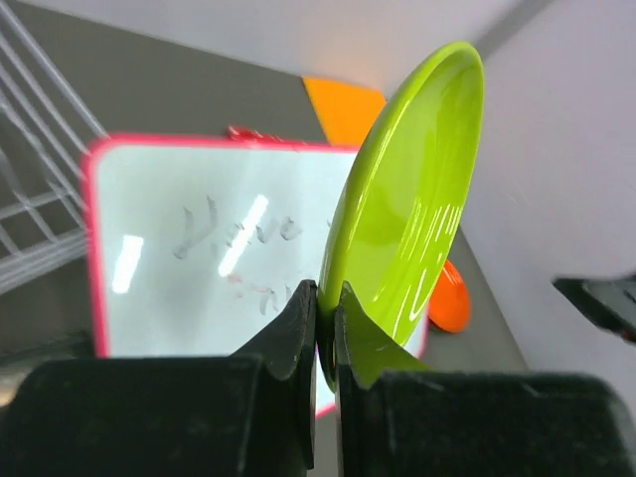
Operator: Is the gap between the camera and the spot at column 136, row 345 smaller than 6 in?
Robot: No
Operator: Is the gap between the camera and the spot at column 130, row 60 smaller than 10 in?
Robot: No
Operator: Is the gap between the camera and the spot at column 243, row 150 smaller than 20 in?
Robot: Yes
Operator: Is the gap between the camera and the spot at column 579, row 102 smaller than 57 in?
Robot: Yes
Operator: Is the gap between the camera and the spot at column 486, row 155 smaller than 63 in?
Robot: Yes
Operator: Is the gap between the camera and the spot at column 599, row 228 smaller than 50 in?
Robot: Yes
